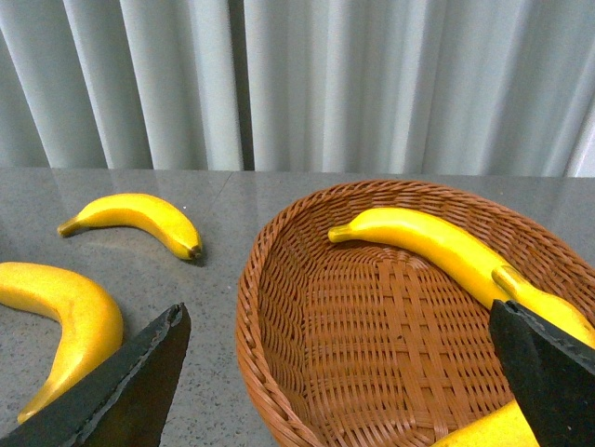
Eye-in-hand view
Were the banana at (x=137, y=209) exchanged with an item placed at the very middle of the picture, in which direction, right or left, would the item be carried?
Left
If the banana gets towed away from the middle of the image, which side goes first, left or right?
Left
